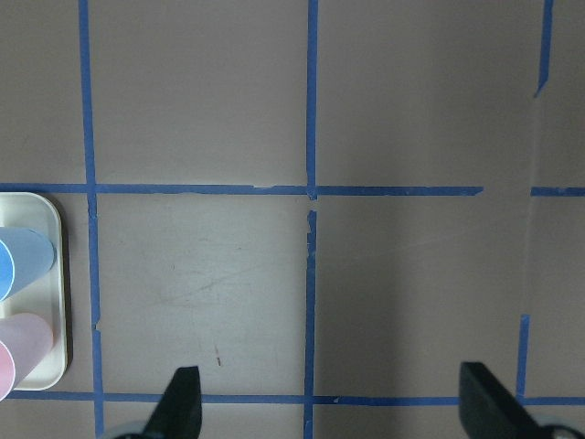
- Distance of the spot at pixel x=12, y=20 from camera < 70 centimetres?
- Yes
- What's the range from the camera to the spot at pixel x=334, y=370 in cm?
- 48.2 centimetres
- distance from camera to the spot at pixel x=316, y=136 in cm?
- 45.4 centimetres
- What is the distance between the camera and the spot at pixel x=184, y=69 in cm?
- 44.8 centimetres
- Please estimate how far the spot at pixel x=423, y=51 lies from the spot at pixel x=362, y=151. (Unit: cm)
- 12.1 centimetres
- How far is the spot at pixel x=423, y=51 from me, looking through this camera in cm?
- 44.5 centimetres
